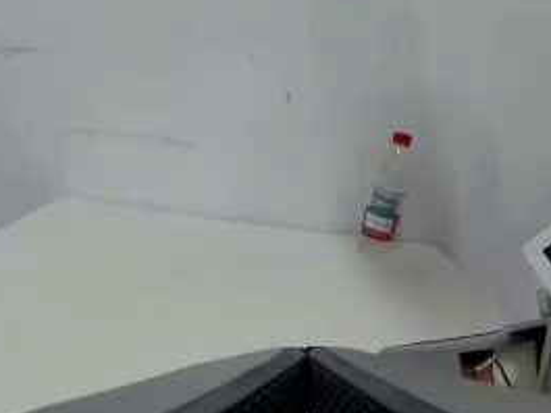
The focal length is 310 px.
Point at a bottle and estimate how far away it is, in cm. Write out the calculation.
Position in the image: (379, 225)
Edges: (377, 239), (399, 133)
Span in pixels = √((399 - 377)² + (239 - 133)²) = 108 px
True span ≈ 19.4 cm
Distance = focal length · true span / span in pixels = 310 · 19.4 / 108 = 55.7 cm
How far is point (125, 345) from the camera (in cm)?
27.3
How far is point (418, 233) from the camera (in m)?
0.692
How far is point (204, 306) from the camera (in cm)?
36.6
